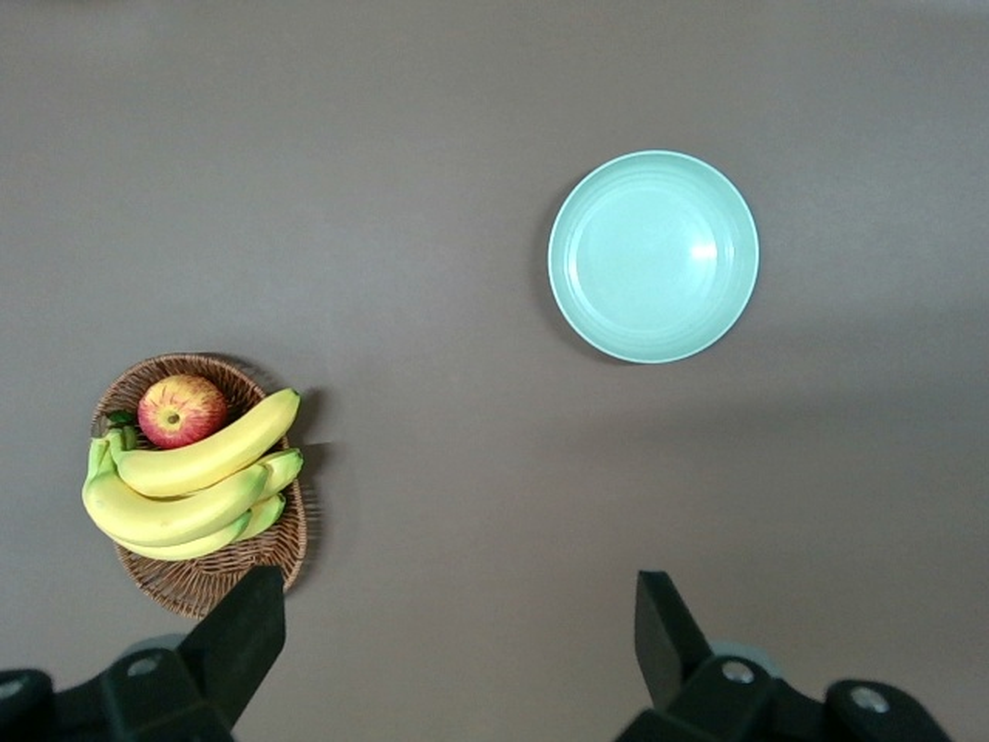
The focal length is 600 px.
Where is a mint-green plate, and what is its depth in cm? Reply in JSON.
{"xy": [652, 257], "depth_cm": 58.4}
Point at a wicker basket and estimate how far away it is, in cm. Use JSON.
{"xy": [201, 582], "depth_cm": 62.9}
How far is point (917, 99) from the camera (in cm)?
56.5
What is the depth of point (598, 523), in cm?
61.8
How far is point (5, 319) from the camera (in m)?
0.613
